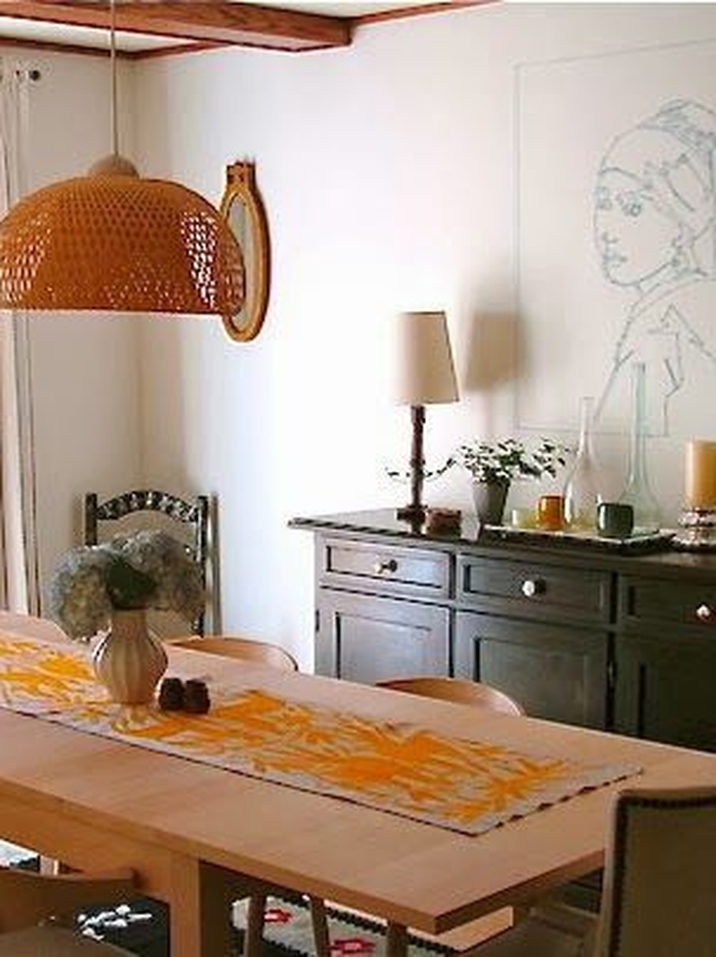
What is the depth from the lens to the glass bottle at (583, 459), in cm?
459.0
